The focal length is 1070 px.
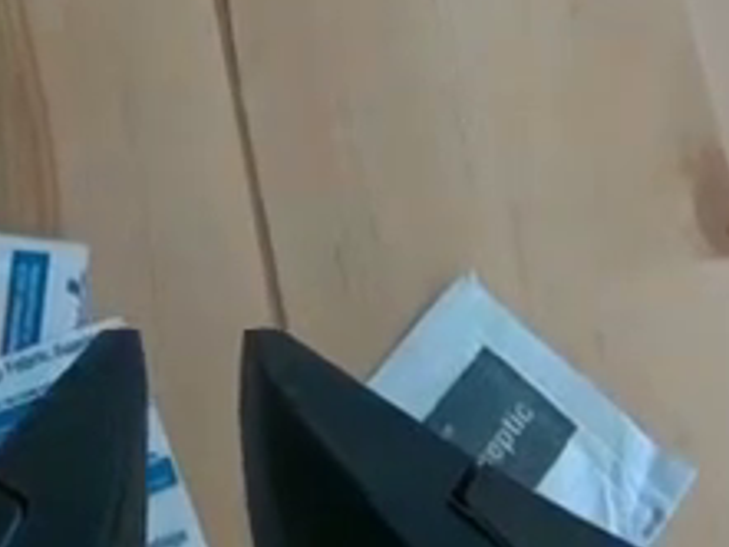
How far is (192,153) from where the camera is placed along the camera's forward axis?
17.8 cm

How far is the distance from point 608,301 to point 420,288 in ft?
0.108

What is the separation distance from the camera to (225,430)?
0.566 feet

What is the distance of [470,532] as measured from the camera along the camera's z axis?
7.0cm

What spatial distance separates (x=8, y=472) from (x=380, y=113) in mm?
129

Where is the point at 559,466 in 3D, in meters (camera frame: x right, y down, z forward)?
(0.030, 0.031, 0.187)

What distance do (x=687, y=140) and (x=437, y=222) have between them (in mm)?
49

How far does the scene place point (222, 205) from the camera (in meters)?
0.178

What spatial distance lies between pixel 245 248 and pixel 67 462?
106 millimetres

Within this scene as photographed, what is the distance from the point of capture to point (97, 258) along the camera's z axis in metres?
0.171

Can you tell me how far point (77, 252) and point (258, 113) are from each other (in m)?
0.039

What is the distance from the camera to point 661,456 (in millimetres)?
194

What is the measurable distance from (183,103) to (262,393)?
0.096m

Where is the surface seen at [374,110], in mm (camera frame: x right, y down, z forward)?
(1, -28, 189)

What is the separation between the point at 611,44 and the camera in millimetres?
205

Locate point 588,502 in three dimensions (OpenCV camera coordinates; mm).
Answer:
(34, 36, 188)

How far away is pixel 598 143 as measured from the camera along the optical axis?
20.1 centimetres

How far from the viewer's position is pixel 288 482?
0.291 ft
